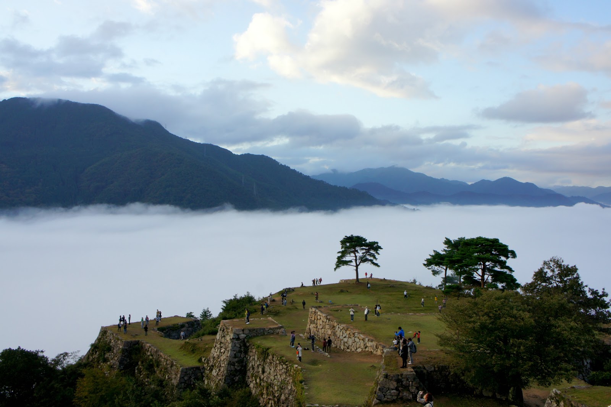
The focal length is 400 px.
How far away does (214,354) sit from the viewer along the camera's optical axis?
2917 cm

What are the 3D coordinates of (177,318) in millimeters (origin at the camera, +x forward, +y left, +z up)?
(48188, 15546, -13994)

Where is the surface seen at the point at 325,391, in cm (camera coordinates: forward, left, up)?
(1930, -99, -915)

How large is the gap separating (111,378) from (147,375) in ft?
8.98

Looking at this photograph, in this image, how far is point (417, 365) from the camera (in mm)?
19047

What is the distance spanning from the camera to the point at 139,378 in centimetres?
3347

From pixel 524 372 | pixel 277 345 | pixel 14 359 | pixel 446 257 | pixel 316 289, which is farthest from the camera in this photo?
pixel 316 289

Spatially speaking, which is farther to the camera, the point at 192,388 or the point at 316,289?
the point at 316,289

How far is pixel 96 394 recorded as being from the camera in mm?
30094

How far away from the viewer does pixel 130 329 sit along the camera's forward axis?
41.5 m

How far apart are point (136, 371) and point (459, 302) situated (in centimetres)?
2829

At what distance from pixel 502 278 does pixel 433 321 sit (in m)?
13.1

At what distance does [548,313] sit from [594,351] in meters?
12.7

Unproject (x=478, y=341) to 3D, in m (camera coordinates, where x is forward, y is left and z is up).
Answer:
(17.59, -7.67, -6.12)

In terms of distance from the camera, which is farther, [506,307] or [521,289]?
[521,289]

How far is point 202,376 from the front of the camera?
95.6 ft

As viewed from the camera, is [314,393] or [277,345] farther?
[277,345]

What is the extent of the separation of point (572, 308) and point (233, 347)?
20.9 metres

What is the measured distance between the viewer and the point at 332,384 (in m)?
20.2

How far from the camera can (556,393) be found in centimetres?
1505

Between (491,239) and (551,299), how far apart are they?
21583mm

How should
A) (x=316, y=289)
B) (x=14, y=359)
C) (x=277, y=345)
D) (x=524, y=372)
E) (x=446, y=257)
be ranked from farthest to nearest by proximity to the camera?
(x=316, y=289), (x=446, y=257), (x=14, y=359), (x=277, y=345), (x=524, y=372)

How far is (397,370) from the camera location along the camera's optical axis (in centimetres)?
1773
